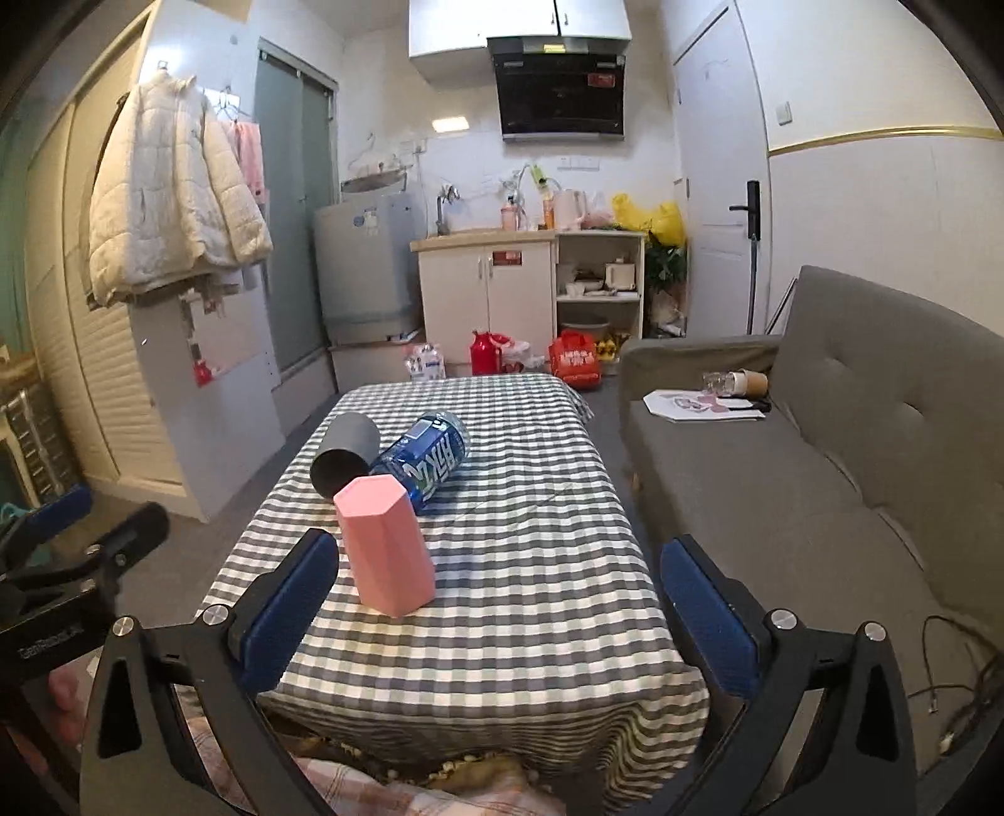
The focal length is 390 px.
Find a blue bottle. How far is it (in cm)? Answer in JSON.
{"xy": [433, 449], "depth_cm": 37.9}
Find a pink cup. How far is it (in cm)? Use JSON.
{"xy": [381, 536], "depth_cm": 24.0}
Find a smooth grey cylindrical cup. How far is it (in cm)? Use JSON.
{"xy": [350, 445], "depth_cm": 37.5}
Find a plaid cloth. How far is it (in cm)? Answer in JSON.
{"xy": [541, 653], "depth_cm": 23.3}
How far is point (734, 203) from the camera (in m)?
1.29
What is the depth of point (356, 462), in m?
0.41
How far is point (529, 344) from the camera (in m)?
2.05
